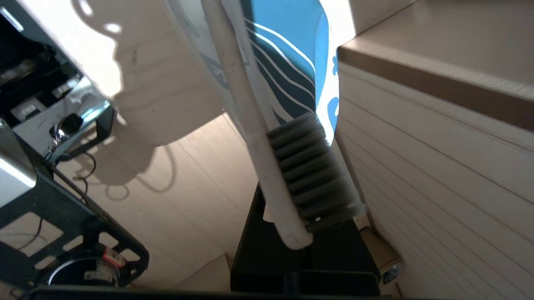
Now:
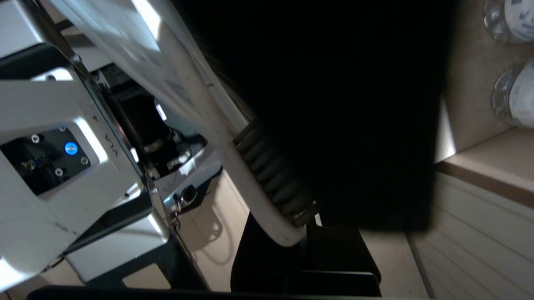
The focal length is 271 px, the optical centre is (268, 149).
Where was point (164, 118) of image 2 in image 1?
[20, 28]
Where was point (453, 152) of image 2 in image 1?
[353, 35]
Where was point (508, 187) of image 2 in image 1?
[401, 69]
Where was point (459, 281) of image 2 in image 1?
[376, 173]
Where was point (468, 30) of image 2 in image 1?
out of view
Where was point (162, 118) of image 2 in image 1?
[17, 28]
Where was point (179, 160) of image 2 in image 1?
[68, 85]
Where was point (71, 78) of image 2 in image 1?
out of view
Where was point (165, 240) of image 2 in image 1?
[32, 183]
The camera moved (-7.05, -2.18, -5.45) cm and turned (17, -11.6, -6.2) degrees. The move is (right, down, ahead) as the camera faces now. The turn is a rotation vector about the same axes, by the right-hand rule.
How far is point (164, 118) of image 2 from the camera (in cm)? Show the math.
Same point in image 1: (20, 28)
Lens distortion: small
Without the rotation = (20, 28) rotated by (-17, 11.6, 6.2) degrees = (128, 107)
Shift in x = 128 - 164 = -36 px
Pixels from centre = 128 - 268 = -140 px
Depth = (focal length * move right - pixels from centre * move ahead) / shift = (271 * (-7.05) - (-140) * (-5.45)) / (-36) = (-1910.55 - 763) / (-36) = -2673.55 / (-36) = 74.3 cm
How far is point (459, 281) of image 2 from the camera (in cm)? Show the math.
Same point in image 1: (376, 173)
Lens distortion: small
Without the rotation = (376, 173) rotated by (-17, 11.6, 6.2) degrees = (451, 285)
Shift in x = 451 - 459 = -8 px, too small to triangulate
Depth ~ 89.9 cm
